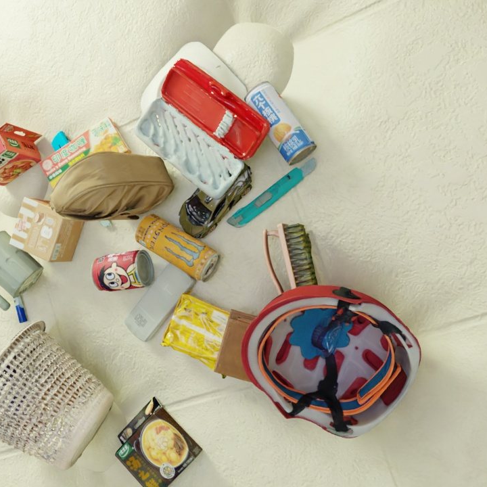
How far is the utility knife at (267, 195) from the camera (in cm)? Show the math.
Opposite edges: (230, 225), (316, 161)
Physical size across the view ≈ 17.4 cm
Size in pixels = √((316 − 230)² + (225 − 161)²) = 107 px
Focal length ≈ 620 px
Distance = focal length × physical size ÷ size in pixels = 620 × 17.4 ÷ 107 = 100.8 cm
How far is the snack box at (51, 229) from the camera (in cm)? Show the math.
Opposite edges: (17, 218), (79, 239)
Physical size across the view ≈ 12.1 cm
Size in pixels = √((79 − 17)² + (239 − 218)²) = 65 px
Distance = focal length × physical size ÷ size in pixels = 620 × 12.1 ÷ 65 = 115.4 cm
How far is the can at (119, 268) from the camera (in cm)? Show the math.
Opposite edges: (92, 276), (153, 266)
Physical size across the view ≈ 10.9 cm
Size in pixels = √((153 − 92)² + (276 − 266)²) = 62 px
Distance = focal length × physical size ÷ size in pixels = 620 × 10.9 ÷ 62 = 109.0 cm
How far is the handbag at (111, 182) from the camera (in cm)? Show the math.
Opposite edges: (52, 190), (173, 184)
Physical size across the view ≈ 20.1 cm
Size in pixels = √((173 − 52)² + (190 − 184)²) = 121 px
Distance = focal length × physical size ÷ size in pixels = 620 × 20.1 ÷ 121 = 103.0 cm
